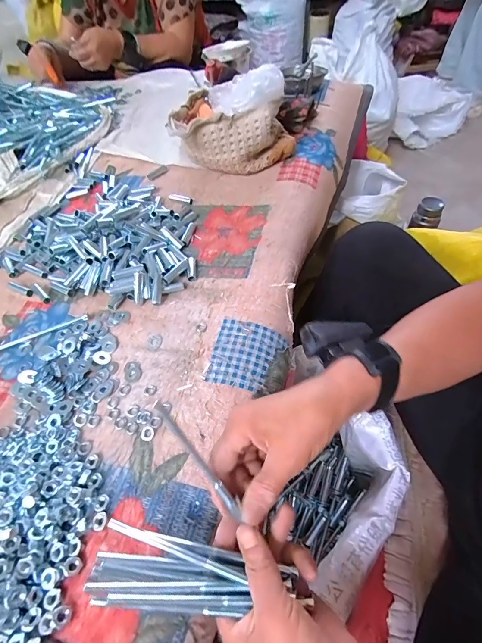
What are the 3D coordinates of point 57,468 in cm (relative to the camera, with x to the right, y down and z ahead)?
(-17.5, 14.1, 32.3)

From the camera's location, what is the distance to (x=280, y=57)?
1.91 metres

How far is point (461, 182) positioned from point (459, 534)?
166.3 cm

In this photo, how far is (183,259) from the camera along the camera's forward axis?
49.2 centimetres

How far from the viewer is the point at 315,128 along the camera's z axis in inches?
27.21

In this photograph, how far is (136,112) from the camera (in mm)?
839

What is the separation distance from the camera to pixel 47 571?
27.5 cm

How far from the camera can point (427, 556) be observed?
0.42m

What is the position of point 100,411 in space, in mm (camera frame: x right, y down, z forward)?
(-153, 98, 370)

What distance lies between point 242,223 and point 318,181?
0.17 meters

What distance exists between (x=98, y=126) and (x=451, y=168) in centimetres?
156.3

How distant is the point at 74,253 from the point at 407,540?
0.60 m

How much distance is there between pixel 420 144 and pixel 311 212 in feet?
4.71

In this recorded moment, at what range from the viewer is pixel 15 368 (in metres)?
0.41

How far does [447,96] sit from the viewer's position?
5.379 ft

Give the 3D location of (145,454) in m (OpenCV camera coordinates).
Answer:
(-0.093, 0.131, 0.333)

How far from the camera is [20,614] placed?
0.26 meters

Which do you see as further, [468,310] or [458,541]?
[458,541]

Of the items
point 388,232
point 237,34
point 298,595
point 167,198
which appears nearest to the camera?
point 298,595

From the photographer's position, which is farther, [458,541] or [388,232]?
[388,232]

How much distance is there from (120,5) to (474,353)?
1.35 m

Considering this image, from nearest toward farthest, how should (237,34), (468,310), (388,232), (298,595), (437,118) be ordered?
(298,595) → (468,310) → (388,232) → (437,118) → (237,34)

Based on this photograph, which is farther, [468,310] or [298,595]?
[468,310]
